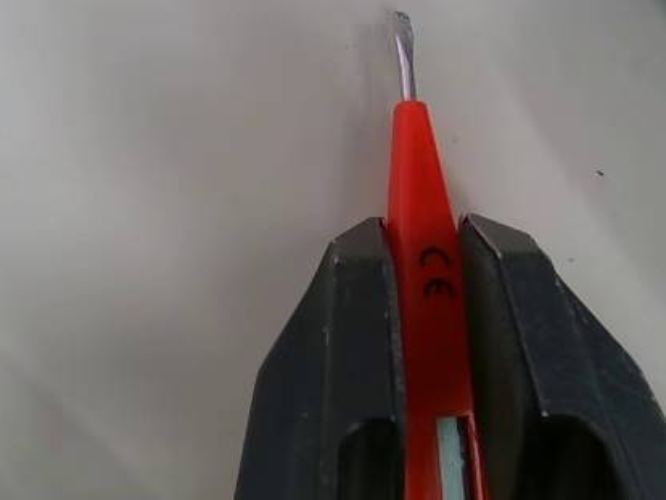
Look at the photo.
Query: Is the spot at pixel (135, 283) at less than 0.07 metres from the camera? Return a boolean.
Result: False
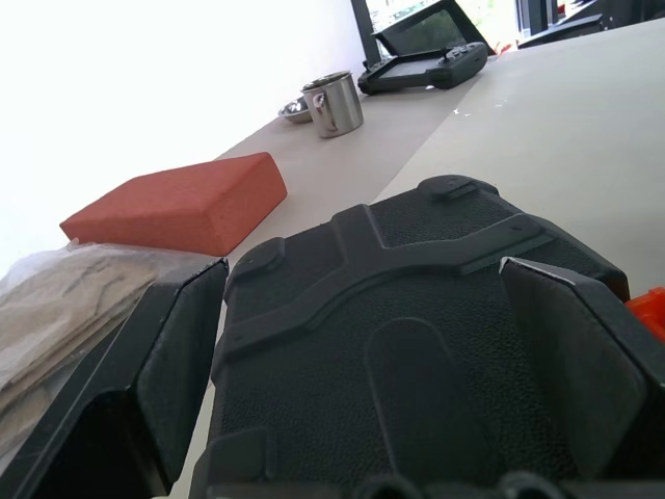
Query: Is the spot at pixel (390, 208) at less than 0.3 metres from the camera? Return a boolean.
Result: True
